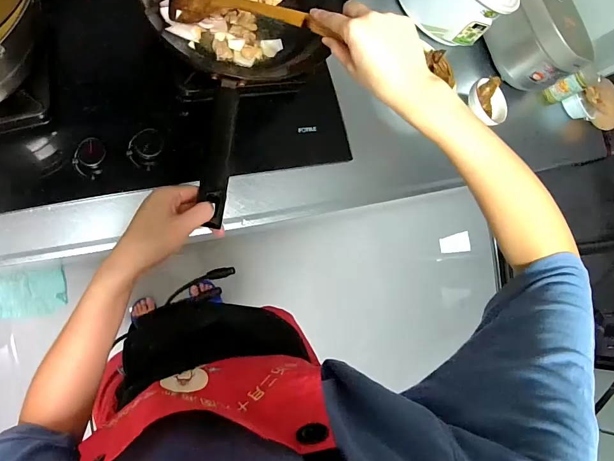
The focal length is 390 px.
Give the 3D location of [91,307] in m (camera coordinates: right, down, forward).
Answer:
(-0.195, 0.074, 0.319)

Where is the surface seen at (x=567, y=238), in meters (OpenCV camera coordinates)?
(0.269, 0.011, 0.331)

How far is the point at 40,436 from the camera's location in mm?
273

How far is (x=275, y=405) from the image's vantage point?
310 mm

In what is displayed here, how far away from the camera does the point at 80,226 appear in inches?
21.10

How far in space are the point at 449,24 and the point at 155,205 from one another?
0.763 meters

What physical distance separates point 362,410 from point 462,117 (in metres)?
0.270

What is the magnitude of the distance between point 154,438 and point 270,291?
131.5 cm

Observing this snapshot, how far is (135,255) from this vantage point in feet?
1.104

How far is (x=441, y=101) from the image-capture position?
332 millimetres

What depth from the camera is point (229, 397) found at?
32.8 cm

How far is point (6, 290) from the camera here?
42.79 inches

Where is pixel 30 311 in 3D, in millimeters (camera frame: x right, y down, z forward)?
(-933, 301, 1090)

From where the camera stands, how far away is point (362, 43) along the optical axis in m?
0.331

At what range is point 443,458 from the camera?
0.219 metres
